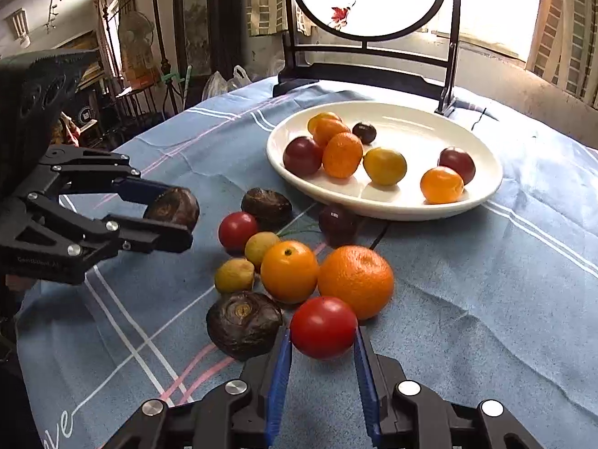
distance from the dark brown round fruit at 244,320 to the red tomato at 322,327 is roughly 5.4 cm
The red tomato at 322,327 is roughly 2.9 cm across.
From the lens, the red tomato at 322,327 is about 11.5 cm away.
